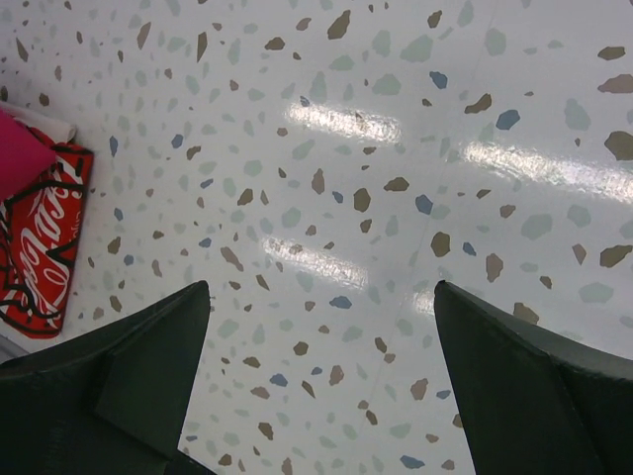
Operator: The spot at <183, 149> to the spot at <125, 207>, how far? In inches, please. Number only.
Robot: 4.0
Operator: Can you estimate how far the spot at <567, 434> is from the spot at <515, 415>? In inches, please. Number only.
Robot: 0.7
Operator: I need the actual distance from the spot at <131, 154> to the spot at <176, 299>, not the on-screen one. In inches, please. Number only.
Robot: 13.6
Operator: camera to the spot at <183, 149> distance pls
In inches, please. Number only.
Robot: 14.9
